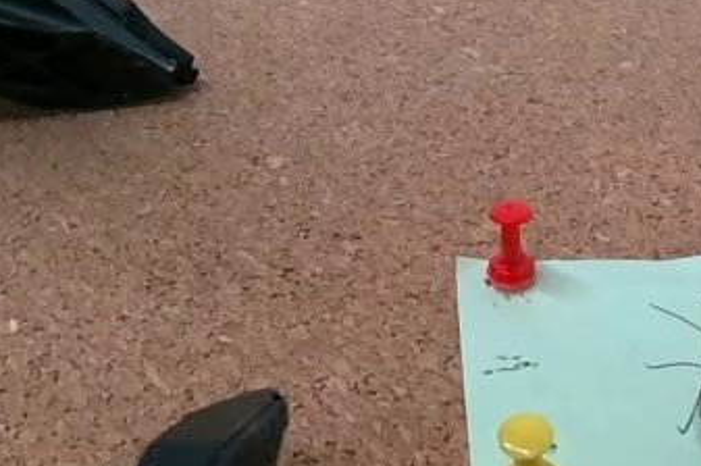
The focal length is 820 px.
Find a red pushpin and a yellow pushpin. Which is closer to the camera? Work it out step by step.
Red pushpin: at (510, 242), depth ≈ 13.1 cm
Yellow pushpin: at (531, 460), depth ≈ 10.3 cm
Depths: 10.3 < 13.1
Answer: yellow pushpin
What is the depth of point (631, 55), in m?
0.193
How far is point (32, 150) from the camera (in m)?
0.170
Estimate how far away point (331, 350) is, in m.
0.127
